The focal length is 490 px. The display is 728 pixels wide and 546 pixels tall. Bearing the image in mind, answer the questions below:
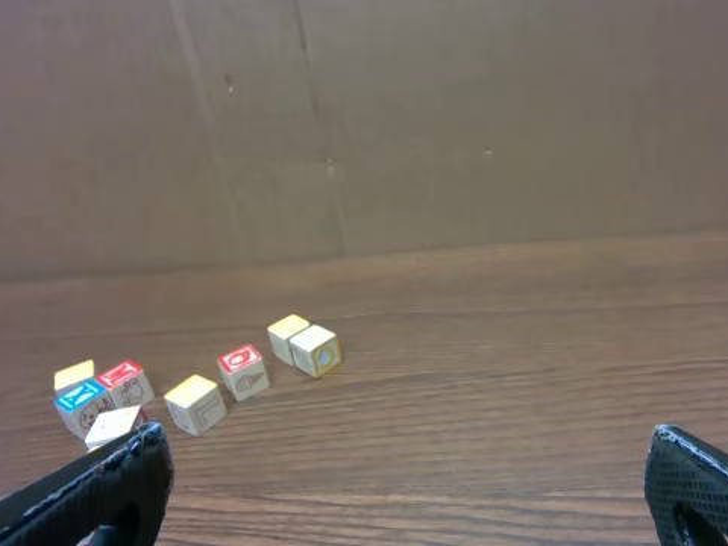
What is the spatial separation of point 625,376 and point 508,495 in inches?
5.53

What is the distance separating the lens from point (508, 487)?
0.291 metres

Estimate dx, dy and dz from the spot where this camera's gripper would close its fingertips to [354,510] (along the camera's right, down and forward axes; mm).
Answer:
(-13, 110, 205)

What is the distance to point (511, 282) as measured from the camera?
51.3 centimetres

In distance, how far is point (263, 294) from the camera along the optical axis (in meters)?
0.591

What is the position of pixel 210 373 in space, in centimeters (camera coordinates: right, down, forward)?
(-13.9, 9.2, 46.2)

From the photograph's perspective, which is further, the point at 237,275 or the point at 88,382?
the point at 237,275

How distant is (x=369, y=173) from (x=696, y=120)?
1.206 ft

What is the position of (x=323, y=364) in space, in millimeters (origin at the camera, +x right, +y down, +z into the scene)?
(-33, 78, 425)

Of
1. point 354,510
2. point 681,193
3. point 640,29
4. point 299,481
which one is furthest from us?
point 681,193

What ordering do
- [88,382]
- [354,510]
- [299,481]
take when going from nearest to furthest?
[354,510], [299,481], [88,382]

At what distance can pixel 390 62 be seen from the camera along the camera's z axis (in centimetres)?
53.8

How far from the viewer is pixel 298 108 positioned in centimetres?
57.9

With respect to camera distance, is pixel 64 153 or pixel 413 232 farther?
pixel 64 153

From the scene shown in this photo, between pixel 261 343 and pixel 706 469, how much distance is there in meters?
0.448

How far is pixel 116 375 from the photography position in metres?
0.430

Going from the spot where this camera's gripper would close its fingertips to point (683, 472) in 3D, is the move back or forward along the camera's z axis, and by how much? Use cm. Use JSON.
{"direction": "back", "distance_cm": 1.7}

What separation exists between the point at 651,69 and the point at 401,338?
38.3 cm

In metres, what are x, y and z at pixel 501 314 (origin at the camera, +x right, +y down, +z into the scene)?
(0.132, 0.040, 0.462)

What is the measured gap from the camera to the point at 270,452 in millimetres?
357

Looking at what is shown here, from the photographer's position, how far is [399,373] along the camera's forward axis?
410 mm

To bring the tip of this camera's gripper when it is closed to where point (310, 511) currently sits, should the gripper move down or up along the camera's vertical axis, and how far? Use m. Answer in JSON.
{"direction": "down", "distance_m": 0.112}

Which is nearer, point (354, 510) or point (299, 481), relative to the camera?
point (354, 510)

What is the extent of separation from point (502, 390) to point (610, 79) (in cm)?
35.8

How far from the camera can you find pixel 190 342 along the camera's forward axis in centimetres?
52.1

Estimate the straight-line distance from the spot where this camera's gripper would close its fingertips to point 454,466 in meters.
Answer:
0.243

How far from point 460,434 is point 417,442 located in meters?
0.030
